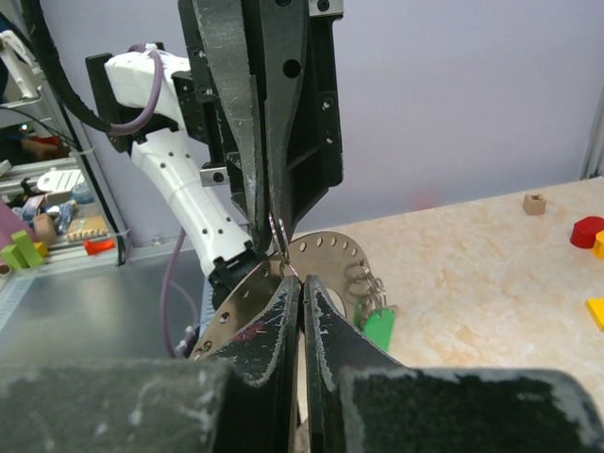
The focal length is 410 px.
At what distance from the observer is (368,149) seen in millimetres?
802

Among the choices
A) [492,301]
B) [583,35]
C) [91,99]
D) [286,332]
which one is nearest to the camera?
[286,332]

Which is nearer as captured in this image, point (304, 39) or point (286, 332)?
point (286, 332)

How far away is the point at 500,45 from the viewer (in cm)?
72.7

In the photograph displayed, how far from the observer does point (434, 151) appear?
824 millimetres

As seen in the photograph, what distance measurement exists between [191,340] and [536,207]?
2.157 feet

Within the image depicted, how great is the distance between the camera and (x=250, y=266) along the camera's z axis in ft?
1.667

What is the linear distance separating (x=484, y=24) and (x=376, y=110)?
0.775ft

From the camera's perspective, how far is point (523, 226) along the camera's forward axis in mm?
735

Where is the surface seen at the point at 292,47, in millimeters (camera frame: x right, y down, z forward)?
(-4, -76, 173)

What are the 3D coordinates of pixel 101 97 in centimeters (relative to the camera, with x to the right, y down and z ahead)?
(-23.8, -15.3, 49.0)

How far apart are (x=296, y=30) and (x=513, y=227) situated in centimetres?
69.4

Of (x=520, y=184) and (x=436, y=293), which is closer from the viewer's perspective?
(x=436, y=293)

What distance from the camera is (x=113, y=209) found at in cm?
78.5

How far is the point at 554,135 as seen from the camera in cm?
84.0

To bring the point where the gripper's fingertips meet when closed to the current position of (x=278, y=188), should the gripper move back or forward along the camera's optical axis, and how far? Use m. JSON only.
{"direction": "forward", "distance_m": 0.021}

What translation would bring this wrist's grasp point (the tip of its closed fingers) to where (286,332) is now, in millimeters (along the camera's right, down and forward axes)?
(-4, 3, -56)

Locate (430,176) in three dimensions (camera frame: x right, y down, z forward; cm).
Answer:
(27.2, -10.4, 85.3)

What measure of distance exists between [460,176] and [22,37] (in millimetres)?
813

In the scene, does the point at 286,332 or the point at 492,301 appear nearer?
the point at 286,332

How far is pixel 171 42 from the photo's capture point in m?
0.659

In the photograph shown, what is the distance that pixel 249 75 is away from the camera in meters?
0.173

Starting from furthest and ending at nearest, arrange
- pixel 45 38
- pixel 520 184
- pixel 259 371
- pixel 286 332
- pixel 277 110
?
pixel 520 184 > pixel 45 38 > pixel 277 110 > pixel 286 332 > pixel 259 371

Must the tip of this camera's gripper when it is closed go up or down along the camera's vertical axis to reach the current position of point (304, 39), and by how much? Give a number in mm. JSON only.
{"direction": "up", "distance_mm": 102}

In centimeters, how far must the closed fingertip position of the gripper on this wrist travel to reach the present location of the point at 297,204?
5.8

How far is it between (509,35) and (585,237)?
38.0 centimetres

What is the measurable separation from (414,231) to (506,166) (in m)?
0.283
